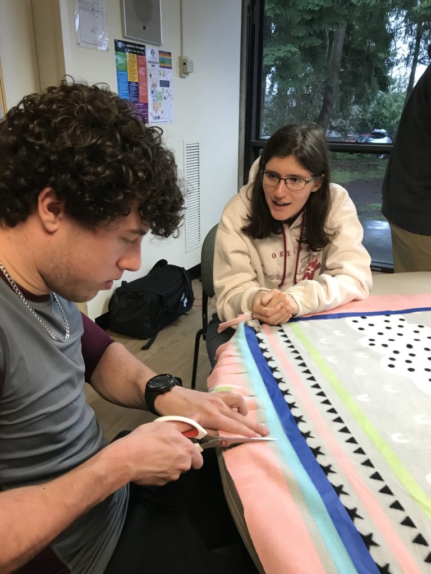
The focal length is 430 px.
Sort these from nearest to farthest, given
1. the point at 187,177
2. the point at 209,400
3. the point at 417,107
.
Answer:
the point at 209,400, the point at 417,107, the point at 187,177

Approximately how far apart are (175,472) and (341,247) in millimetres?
965

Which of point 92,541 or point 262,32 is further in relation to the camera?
point 262,32

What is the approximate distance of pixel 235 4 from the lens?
351 centimetres

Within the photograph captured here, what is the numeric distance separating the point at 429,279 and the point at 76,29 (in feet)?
6.88

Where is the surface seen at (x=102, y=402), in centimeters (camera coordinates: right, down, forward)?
(-55, 57, 214)

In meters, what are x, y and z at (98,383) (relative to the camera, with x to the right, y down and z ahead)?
(-0.28, 0.23, 1.03)

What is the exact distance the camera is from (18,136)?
2.22ft

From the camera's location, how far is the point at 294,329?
1.12m

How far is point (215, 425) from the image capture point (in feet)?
2.62

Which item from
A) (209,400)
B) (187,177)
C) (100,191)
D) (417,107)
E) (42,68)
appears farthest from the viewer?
(187,177)

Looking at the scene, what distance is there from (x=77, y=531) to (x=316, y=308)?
78 centimetres

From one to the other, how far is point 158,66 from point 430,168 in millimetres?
1901

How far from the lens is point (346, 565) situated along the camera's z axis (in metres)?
0.53

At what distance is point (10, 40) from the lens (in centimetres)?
209

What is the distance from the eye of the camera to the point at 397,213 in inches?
77.5

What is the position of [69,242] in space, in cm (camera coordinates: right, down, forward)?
(-23, -7, 70)

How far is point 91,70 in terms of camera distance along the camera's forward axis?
238 centimetres

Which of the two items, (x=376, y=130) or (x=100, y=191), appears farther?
(x=376, y=130)

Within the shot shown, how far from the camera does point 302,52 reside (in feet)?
11.8

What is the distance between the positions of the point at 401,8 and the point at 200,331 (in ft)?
9.74

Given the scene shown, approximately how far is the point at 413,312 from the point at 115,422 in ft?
4.61
